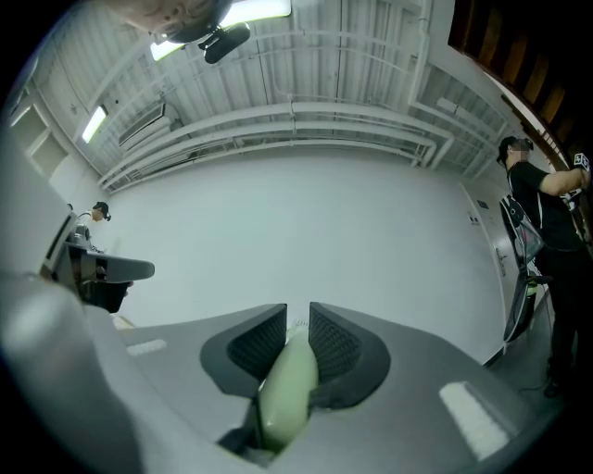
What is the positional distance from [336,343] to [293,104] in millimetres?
1397

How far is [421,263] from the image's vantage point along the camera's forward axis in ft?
2.49

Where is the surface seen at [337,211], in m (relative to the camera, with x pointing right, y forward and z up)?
(0.278, 0.984, 0.162)

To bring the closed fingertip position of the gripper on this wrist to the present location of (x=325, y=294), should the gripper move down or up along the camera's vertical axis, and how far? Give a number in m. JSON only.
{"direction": "down", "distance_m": 0.283}

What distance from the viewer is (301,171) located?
121.9 cm

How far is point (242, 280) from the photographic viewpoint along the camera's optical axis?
2.575 ft

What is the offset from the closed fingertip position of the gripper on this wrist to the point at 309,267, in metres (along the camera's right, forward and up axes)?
(0.064, 0.698, -0.143)

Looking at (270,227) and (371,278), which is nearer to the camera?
(371,278)

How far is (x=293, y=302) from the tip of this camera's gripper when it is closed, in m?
0.69

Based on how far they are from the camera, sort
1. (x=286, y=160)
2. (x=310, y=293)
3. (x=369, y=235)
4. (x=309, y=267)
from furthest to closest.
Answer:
(x=286, y=160)
(x=369, y=235)
(x=309, y=267)
(x=310, y=293)

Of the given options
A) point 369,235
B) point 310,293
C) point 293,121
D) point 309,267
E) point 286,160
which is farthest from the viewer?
point 286,160

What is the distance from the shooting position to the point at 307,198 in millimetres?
1057

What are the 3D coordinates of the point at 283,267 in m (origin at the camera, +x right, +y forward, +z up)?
(-0.097, 0.813, -0.198)

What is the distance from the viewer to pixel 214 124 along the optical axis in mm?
1002

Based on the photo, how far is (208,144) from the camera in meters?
1.26

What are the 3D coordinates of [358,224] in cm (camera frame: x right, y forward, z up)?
(40.8, 92.4, 6.5)

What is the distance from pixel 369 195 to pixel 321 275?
757 mm

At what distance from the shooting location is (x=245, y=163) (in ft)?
4.44

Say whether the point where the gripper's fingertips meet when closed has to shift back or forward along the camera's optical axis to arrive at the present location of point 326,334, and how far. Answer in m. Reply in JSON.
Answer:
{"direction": "back", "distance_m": 0.026}

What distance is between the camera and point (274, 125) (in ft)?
3.48

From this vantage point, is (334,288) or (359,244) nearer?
(334,288)

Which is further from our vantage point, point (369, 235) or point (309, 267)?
point (369, 235)

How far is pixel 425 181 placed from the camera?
113.4 centimetres

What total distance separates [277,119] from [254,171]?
0.66 meters

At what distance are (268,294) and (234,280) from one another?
23.2 cm

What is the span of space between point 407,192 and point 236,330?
149.2 centimetres

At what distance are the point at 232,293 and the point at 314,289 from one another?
1.606ft
